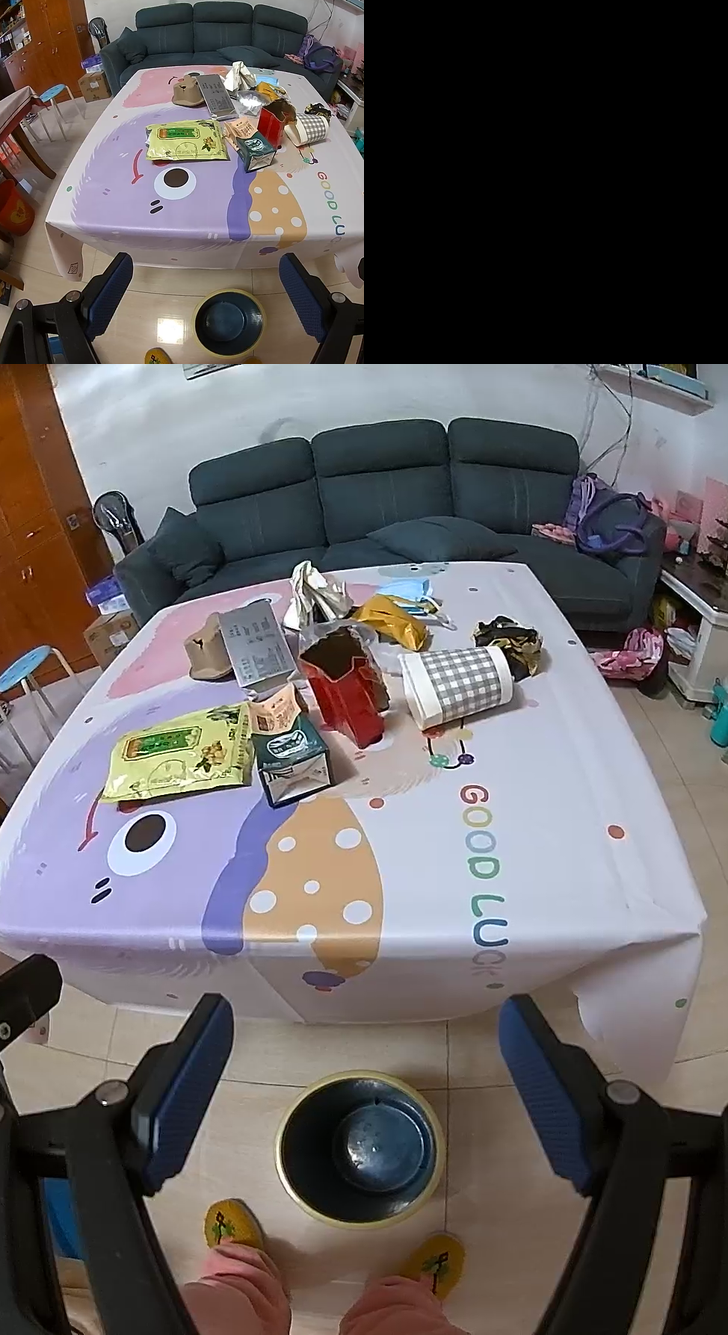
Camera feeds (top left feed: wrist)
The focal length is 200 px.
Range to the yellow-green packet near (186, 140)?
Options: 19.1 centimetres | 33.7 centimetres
33.7 centimetres
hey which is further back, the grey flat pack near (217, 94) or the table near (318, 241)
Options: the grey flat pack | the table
the grey flat pack
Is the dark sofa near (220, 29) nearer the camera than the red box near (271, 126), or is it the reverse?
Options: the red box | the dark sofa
the red box
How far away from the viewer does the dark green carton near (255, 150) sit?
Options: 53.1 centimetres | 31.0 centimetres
31.0 centimetres
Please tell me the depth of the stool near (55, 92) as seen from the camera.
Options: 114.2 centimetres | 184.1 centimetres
114.2 centimetres
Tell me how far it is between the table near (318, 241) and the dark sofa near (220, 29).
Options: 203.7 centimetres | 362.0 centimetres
203.7 centimetres
